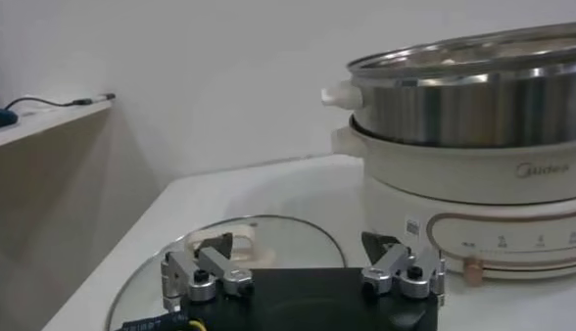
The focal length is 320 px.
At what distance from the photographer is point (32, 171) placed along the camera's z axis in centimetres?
77.2

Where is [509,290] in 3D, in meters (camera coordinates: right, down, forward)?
(0.216, 0.121, 0.316)

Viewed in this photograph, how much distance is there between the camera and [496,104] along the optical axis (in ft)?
0.847

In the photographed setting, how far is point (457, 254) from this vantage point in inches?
12.71

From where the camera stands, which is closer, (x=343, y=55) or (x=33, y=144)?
(x=343, y=55)

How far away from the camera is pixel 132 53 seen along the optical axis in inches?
26.65

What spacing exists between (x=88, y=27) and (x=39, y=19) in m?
0.105

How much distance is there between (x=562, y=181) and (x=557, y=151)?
0.032 metres

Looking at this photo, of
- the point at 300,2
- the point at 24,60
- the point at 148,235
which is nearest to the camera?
the point at 148,235

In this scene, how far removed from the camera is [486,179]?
288mm

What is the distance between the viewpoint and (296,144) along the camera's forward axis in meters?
0.738

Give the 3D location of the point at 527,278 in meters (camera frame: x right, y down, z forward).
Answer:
(0.227, 0.107, 0.308)

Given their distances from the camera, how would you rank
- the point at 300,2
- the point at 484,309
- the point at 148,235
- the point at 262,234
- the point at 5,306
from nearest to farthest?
the point at 484,309, the point at 262,234, the point at 148,235, the point at 300,2, the point at 5,306

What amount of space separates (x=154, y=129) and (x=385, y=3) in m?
0.562

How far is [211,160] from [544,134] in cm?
63.1

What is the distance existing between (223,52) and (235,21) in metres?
0.067

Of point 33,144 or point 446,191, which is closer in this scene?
point 446,191

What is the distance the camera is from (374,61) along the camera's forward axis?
0.464m

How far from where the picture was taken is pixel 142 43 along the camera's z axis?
0.669 meters

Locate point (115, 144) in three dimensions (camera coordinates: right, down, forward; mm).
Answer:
(-409, -50, 748)

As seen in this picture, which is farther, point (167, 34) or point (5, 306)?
point (5, 306)

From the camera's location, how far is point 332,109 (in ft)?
2.317

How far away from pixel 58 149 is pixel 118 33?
319 millimetres
